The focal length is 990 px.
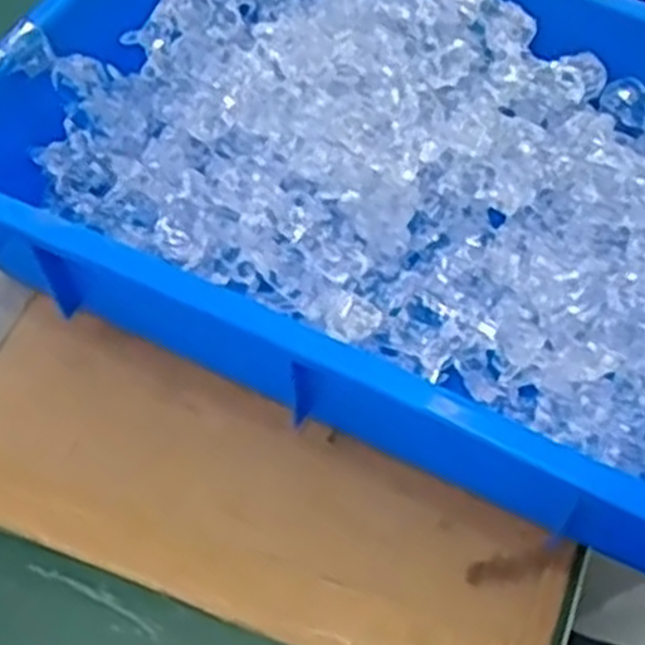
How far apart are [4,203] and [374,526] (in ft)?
0.712

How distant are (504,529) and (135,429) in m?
0.182

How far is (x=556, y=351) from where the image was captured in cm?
44.5

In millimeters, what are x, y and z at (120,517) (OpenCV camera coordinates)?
(-91, 89, 464)

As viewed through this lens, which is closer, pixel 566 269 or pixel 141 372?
pixel 566 269

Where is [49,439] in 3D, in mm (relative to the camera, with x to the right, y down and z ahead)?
(-128, 55, 483)

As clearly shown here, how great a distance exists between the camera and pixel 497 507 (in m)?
0.457

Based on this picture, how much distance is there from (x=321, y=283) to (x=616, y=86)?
200mm

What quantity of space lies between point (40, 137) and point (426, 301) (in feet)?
0.711

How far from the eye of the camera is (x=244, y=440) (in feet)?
1.570

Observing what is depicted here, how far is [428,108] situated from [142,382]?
0.197 m

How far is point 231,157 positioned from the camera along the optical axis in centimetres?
50.1

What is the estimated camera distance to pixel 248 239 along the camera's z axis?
48.9 cm

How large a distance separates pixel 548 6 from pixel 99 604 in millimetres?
370

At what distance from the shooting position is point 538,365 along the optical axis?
1.468 ft

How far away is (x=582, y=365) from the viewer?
439mm

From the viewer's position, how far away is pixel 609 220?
1.578ft

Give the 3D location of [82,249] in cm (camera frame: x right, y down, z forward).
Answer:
(-10.1, -3.1, 43.0)

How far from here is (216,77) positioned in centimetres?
51.2
